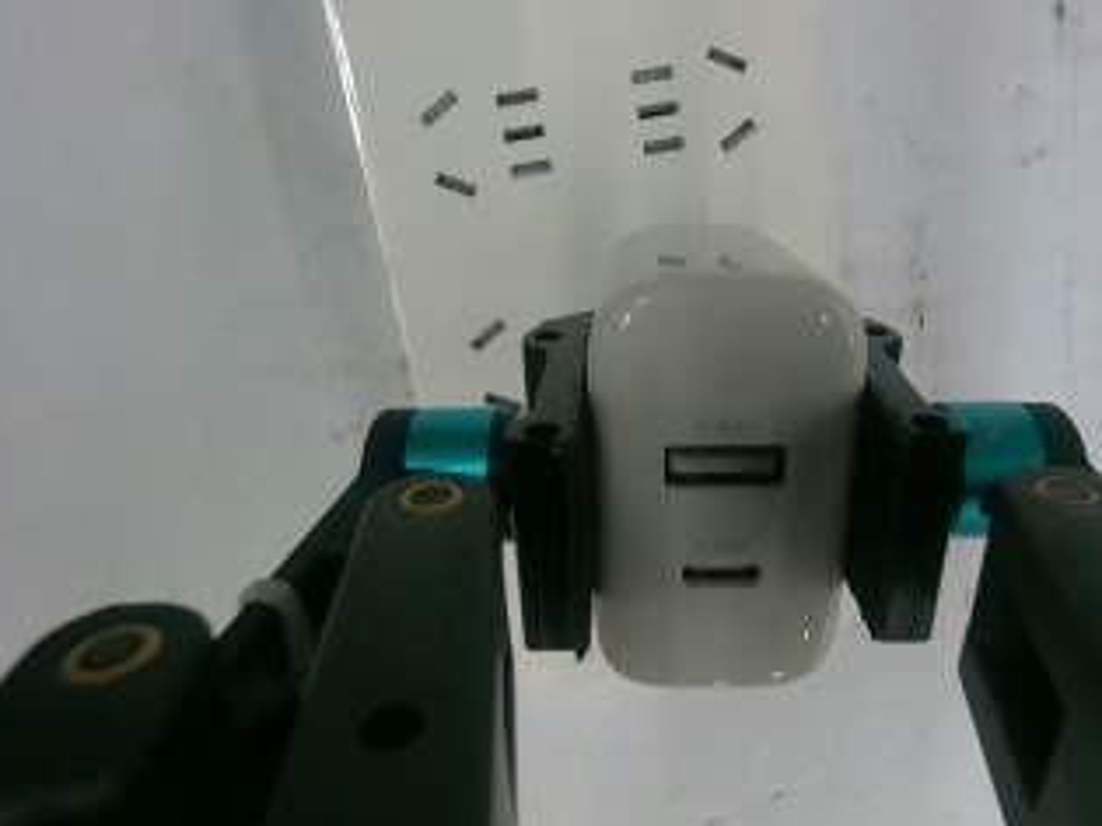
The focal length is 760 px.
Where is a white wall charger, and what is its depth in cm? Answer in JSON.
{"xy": [729, 341], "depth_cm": 8.8}
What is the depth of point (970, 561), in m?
0.200
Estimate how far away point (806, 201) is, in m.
0.147
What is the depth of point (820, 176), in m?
0.146
